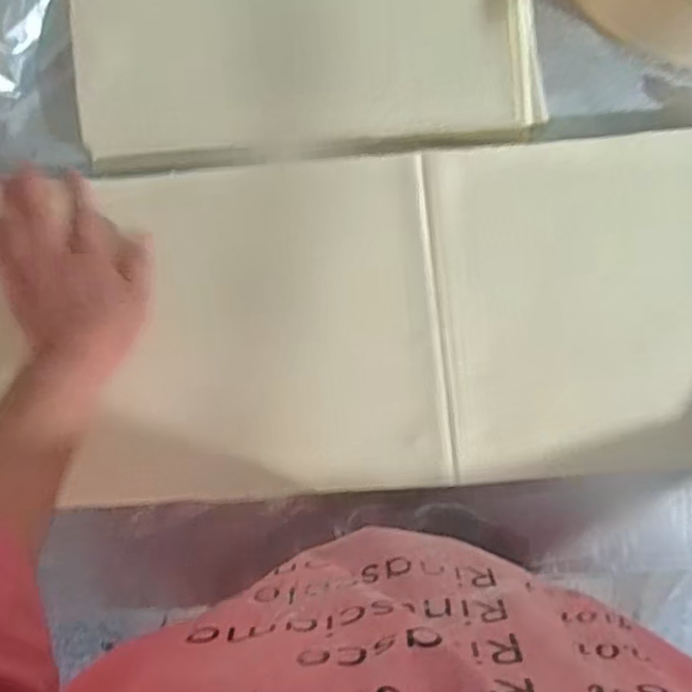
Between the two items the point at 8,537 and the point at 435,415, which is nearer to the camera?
the point at 8,537

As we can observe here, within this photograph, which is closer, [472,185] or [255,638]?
[255,638]

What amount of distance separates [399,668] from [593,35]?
1.751ft

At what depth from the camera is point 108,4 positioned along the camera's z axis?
20.32 inches

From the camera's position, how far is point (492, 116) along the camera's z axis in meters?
0.529

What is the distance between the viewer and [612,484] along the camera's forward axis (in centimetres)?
52.3

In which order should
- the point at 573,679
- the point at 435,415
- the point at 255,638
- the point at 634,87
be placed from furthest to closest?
the point at 634,87 > the point at 435,415 > the point at 255,638 > the point at 573,679

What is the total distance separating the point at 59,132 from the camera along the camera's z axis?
539 mm

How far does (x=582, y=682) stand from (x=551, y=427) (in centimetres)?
27.1

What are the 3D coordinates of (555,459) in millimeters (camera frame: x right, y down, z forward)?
(162, 87, 512)

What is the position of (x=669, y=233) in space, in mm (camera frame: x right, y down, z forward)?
(255, -89, 525)

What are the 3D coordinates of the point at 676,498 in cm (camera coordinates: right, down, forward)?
(26.1, 12.0, 52.7)

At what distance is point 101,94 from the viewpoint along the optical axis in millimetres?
519

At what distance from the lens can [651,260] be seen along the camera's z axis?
0.525 m

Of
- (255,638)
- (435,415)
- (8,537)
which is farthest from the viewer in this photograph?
(435,415)

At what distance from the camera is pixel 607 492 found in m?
0.525

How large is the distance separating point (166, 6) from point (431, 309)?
0.328 meters

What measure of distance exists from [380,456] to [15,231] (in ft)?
1.026

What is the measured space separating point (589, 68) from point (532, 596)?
1.433 feet

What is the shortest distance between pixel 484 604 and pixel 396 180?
0.316 meters

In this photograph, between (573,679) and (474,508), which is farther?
(474,508)

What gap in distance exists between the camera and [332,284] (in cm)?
52.0

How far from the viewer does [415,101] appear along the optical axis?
0.540 metres
